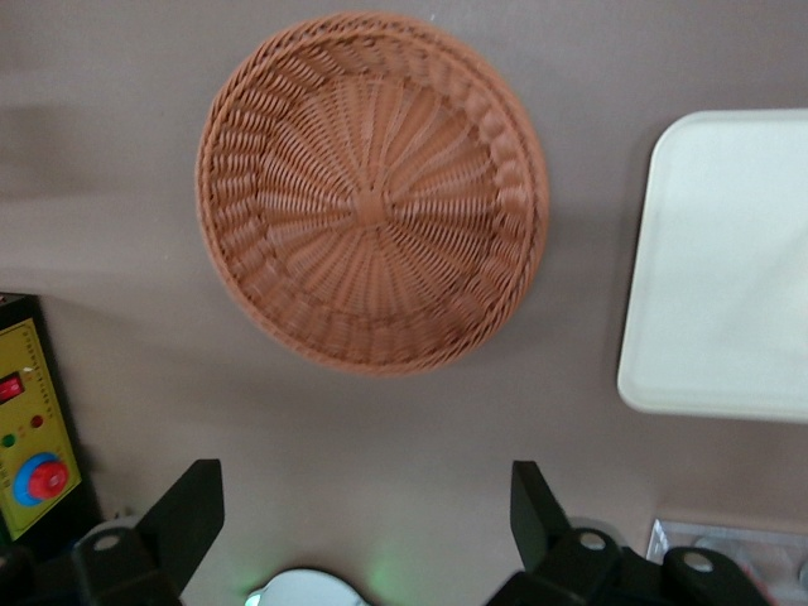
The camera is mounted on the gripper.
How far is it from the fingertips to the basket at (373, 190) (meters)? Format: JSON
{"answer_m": 0.310}
